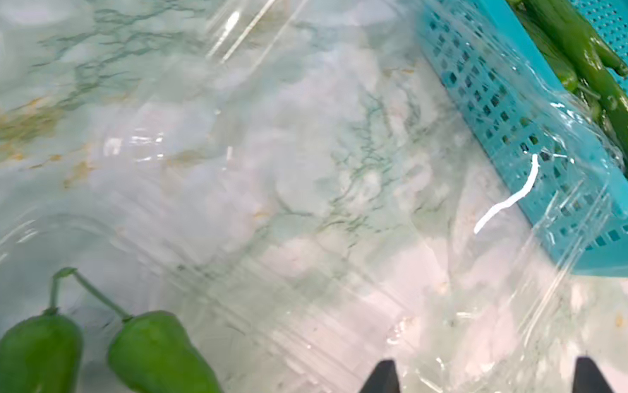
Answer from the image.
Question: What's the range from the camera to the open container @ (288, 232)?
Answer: ~0.262 metres

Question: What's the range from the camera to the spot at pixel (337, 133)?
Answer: ~0.288 metres

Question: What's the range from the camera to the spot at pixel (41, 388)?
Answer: ~0.193 metres

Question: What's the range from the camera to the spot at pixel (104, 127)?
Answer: ~0.260 metres

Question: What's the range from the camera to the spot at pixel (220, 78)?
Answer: ~0.281 metres

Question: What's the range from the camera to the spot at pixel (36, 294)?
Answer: ~0.233 metres

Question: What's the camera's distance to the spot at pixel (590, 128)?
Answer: ~0.201 metres

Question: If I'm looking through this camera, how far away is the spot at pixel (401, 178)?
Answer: ~0.288 metres

